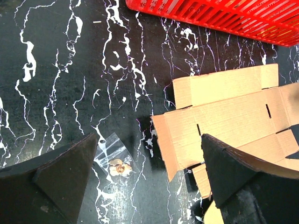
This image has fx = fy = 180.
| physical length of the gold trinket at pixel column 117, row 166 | 1in |
